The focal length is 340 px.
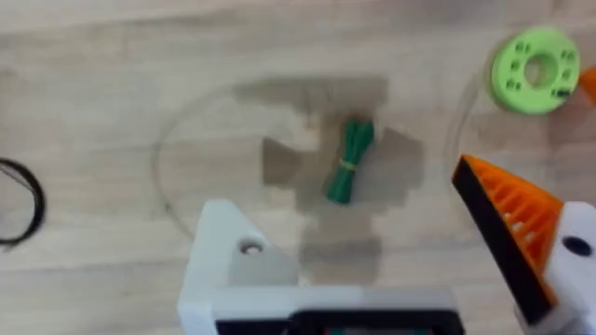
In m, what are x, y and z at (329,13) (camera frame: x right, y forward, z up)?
(0.040, 0.404, 0.188)

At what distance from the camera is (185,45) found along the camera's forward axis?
0.409 m

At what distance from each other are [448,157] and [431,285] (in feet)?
0.513

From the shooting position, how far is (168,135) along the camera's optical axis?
1.355 feet

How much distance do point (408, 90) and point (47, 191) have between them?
45.6 centimetres

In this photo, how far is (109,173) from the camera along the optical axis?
0.415m

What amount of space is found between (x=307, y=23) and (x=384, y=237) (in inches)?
10.77

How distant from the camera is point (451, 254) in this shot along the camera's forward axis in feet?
1.351

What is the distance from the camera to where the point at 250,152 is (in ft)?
1.353

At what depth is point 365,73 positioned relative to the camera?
40.6 cm

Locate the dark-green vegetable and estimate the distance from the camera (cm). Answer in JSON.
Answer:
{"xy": [347, 160], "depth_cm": 40.0}

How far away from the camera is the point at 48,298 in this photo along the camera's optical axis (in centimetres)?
41.9

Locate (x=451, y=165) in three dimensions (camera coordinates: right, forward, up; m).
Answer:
(0.188, 0.409, 0.007)

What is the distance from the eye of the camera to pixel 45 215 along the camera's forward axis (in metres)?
0.417

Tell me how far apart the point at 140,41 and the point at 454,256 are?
1.514 feet

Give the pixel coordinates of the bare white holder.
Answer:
(233, 256)
